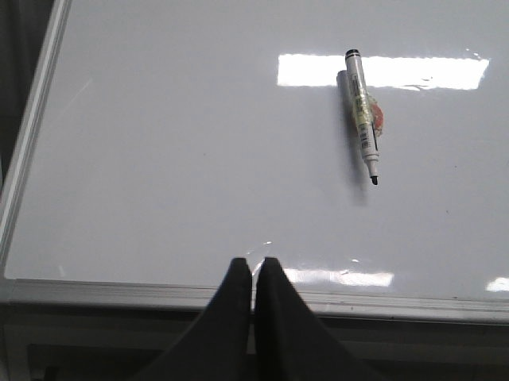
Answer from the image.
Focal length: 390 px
1. Question for the scene: gripper goes 10 cm ahead in its facing direction — is the marker at (364, 122) still beyond it? Return a boolean.
True
2. What lateral offset do the fingertips have to make up to be aligned with the marker at (364, 122)?
10.3 cm right.
